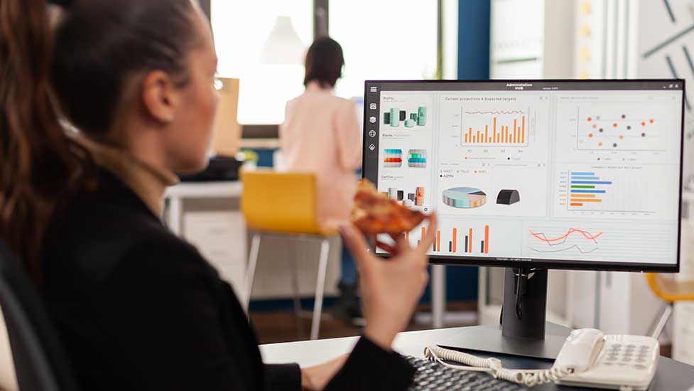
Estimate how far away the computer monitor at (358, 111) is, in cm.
468.4
